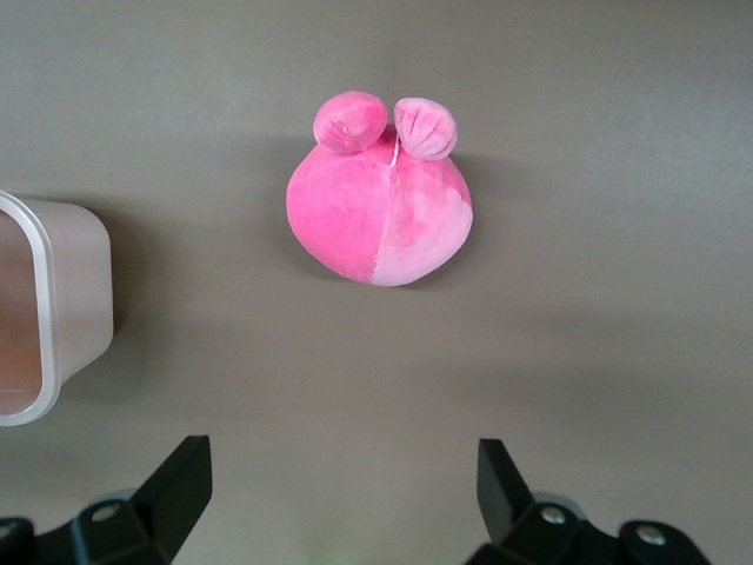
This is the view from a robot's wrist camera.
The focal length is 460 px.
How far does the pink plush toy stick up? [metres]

0.180

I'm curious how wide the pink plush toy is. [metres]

0.173

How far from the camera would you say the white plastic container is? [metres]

0.434

